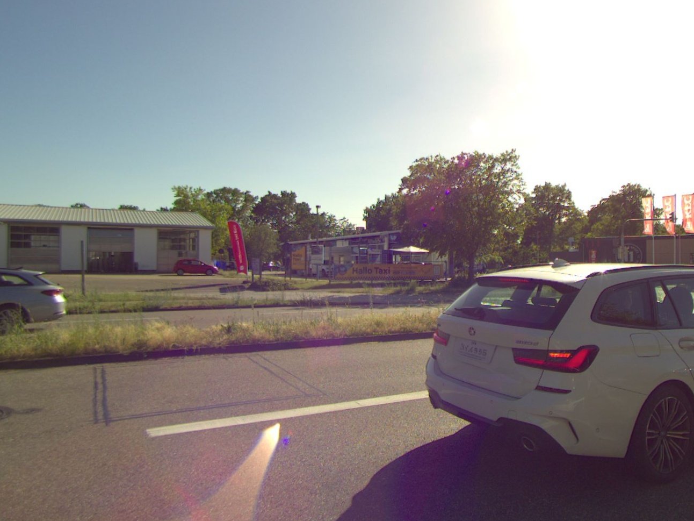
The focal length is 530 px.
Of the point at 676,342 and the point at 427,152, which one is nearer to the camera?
the point at 676,342

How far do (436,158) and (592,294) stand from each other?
31095 millimetres

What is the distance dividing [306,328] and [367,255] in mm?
33171

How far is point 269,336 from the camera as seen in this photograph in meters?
9.02

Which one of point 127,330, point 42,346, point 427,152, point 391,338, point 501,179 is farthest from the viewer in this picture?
point 501,179

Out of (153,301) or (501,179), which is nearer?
(153,301)

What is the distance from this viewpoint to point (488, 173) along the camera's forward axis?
32010 mm

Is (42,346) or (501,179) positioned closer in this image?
(42,346)

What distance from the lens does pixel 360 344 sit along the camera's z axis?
8.90 meters

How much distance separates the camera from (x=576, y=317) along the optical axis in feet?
11.0

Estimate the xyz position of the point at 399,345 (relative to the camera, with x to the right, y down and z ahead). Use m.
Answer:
(0.89, 1.33, 8.61)

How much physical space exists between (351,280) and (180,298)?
13.9 meters

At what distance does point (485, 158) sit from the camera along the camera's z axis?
33.2 m

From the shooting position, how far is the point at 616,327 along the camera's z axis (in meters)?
3.41

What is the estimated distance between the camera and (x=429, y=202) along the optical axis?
30308 mm

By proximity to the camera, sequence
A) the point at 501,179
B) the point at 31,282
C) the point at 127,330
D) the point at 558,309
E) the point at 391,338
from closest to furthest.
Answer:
the point at 558,309 → the point at 127,330 → the point at 391,338 → the point at 31,282 → the point at 501,179

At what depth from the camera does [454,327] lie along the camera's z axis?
390 centimetres

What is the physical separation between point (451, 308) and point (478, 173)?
28.5 meters

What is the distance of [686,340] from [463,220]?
95.7 ft

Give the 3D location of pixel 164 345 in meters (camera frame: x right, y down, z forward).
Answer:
(-2.68, 1.21, 8.16)

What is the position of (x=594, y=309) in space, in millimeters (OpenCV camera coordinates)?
(1717, 325, 3519)

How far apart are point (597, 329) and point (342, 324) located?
262 inches

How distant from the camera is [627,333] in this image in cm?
339
